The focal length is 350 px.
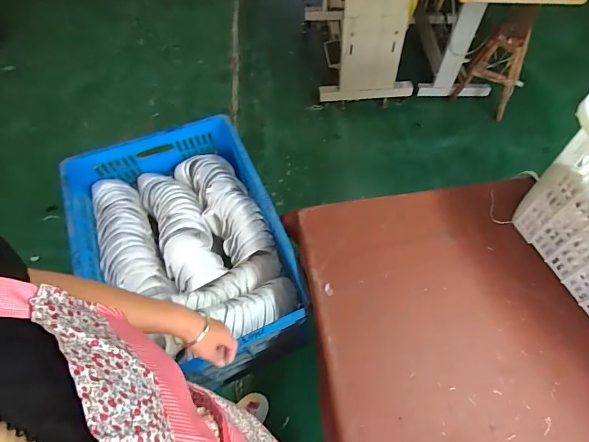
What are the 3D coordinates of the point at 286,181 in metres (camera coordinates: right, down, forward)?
(-0.032, -0.201, 1.797)

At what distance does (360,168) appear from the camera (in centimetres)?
182.7

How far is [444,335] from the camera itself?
28.00 inches

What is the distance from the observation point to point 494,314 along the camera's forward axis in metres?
0.73

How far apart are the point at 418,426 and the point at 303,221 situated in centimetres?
48.1

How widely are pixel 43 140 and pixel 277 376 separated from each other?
1650 millimetres

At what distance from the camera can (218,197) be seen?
103.9 centimetres

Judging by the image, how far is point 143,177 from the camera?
113.8 cm

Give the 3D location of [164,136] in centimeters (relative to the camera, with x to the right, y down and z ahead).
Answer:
(-37.3, -24.7, 105.8)

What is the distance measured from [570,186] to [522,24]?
1.28 metres

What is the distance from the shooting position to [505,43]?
1628mm

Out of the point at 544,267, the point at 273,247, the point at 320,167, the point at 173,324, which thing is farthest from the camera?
the point at 320,167

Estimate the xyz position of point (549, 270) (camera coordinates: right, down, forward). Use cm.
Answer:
(60.0, 11.8, 76.9)

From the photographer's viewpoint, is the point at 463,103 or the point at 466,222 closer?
the point at 466,222

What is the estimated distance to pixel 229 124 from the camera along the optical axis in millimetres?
1063

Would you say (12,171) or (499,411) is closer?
(499,411)

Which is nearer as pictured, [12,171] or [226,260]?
[226,260]

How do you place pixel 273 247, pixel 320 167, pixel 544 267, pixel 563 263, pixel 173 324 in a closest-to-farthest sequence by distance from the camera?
pixel 173 324 < pixel 563 263 < pixel 544 267 < pixel 273 247 < pixel 320 167

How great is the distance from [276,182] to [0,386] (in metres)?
1.61

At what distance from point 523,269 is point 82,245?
106.0cm

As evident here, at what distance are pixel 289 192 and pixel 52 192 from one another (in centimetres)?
120.5

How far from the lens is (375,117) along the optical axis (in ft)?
6.39

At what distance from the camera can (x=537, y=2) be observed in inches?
53.06
